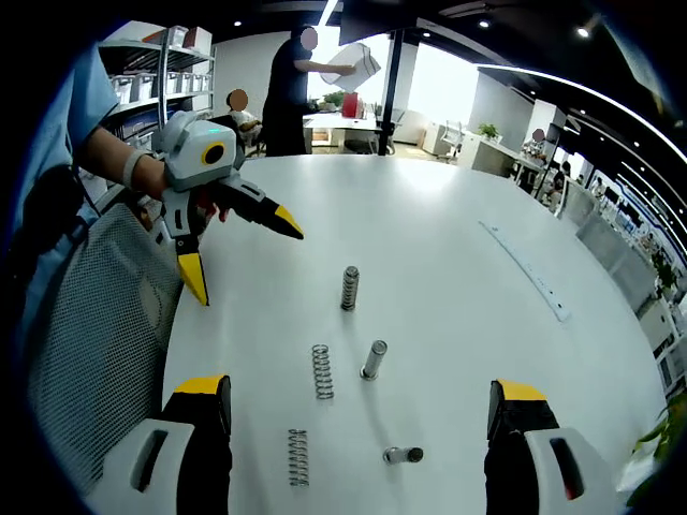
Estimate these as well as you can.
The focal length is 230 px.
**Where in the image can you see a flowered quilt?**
I can't answer that: there isn't a flowered quilt in the photo.

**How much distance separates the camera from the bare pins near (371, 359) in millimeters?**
175mm.

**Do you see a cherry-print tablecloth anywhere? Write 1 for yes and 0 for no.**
0

